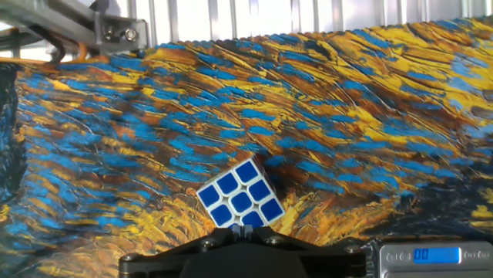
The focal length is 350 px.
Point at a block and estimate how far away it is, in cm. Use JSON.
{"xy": [236, 196], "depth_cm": 28.4}
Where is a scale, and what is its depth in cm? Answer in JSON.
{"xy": [454, 259], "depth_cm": 32.4}
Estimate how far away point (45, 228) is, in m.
0.345
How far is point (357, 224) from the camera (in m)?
0.336
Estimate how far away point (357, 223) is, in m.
0.336
